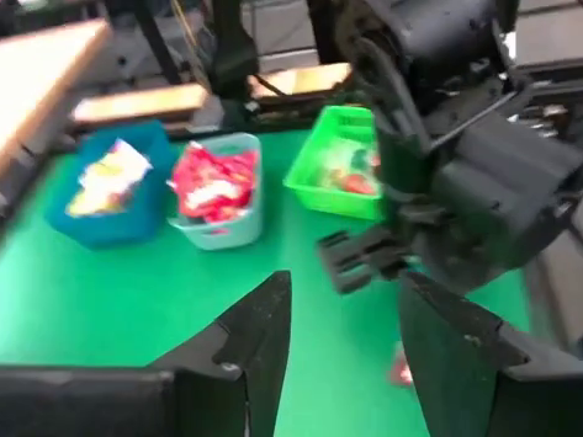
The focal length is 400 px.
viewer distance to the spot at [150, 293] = 47.4 cm
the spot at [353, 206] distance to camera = 45.6 cm
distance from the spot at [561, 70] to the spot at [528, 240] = 46.5 cm
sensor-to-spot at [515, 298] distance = 37.4 cm
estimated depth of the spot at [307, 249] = 46.5 cm
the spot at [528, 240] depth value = 21.0 cm
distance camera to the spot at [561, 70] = 54.2 cm
